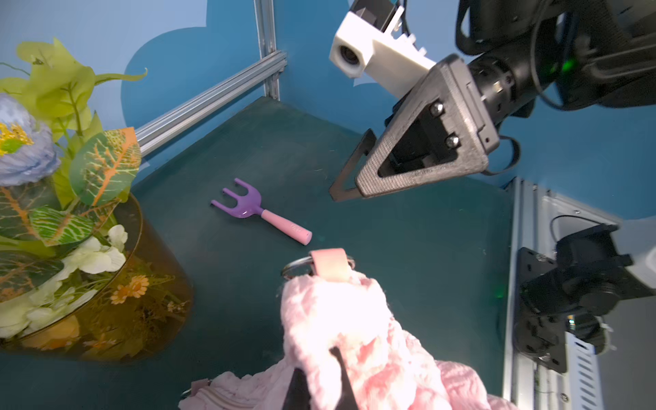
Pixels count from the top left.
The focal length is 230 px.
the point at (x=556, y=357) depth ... 33.6 cm.
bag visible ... Yes.
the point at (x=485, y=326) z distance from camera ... 36.3 cm.
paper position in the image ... Not in this picture.
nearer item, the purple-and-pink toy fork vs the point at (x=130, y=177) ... The point at (x=130, y=177).
